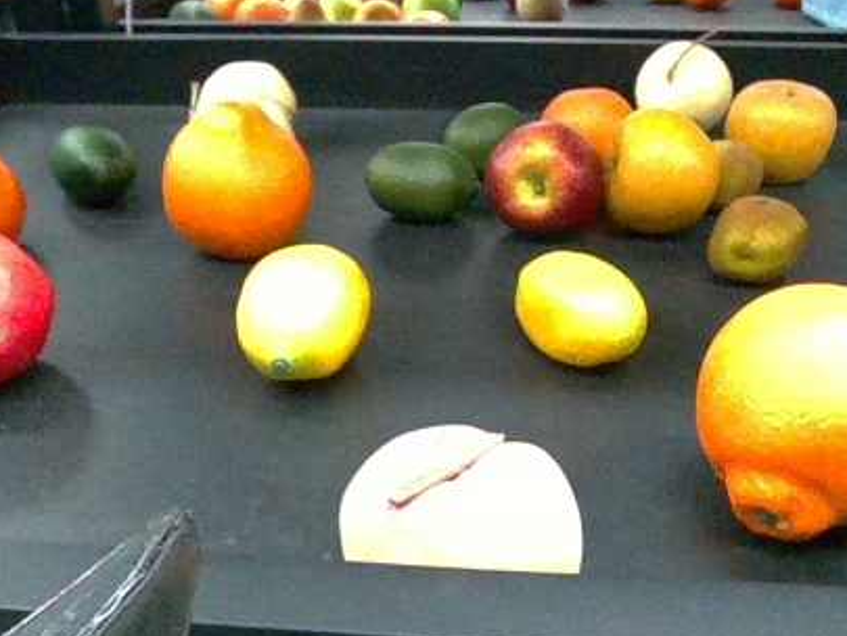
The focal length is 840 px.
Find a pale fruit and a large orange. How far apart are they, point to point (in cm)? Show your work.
Pale fruit: at (463, 498), depth ≈ 29.6 cm
Large orange: at (825, 404), depth ≈ 28.3 cm
Offset across the image ≈ 12.8 cm
Depth offset = 29.6 − 28.3 = 1.3 cm
Distance = √(offset across the image² + depth offset²) = √(12.8² + 1.3²) = 12.9 cm
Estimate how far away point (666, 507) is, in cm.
34.3
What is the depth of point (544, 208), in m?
0.577
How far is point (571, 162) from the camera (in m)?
0.574
